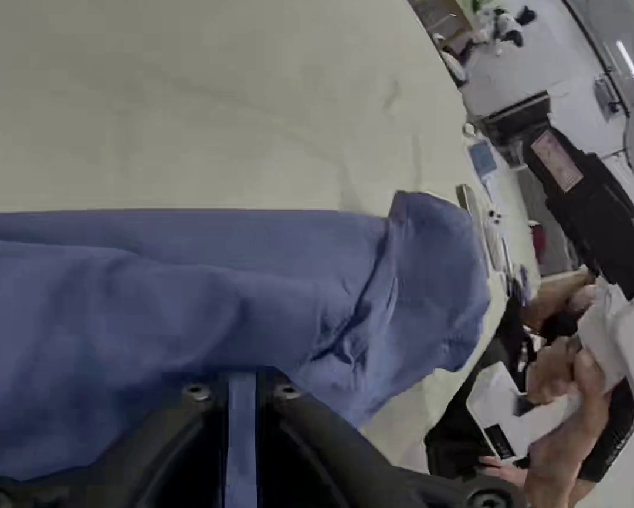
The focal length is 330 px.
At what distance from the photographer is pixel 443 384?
1.181ft

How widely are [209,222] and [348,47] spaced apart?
11.74 inches

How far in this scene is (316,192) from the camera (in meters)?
0.21

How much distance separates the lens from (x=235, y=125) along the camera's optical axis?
6.68 inches

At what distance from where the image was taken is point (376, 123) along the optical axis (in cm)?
32.4

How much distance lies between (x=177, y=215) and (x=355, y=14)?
430 millimetres

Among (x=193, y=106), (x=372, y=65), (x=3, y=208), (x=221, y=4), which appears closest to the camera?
(x=3, y=208)

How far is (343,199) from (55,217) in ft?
0.61

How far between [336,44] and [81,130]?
294 millimetres

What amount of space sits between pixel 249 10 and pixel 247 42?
0.04 m

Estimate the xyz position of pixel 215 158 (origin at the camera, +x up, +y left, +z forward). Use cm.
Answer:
(4.7, 4.9, 15.4)

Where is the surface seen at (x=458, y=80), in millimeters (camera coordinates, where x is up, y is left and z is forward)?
(1999, -1820, 3536)

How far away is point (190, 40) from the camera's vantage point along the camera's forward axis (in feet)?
0.51

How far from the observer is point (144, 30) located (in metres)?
0.13

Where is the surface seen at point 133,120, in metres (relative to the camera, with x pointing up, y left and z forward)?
(0.058, 0.078, 0.121)

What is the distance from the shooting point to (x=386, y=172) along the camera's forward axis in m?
0.31

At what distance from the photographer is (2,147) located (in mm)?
76

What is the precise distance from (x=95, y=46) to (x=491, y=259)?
0.70m

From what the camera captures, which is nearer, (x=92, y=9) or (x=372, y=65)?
(x=92, y=9)

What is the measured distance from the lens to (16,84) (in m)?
0.08

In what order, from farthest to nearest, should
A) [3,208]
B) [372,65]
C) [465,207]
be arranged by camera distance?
1. [465,207]
2. [372,65]
3. [3,208]

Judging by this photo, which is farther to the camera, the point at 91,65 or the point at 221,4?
the point at 221,4

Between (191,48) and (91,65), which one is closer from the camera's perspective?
(91,65)
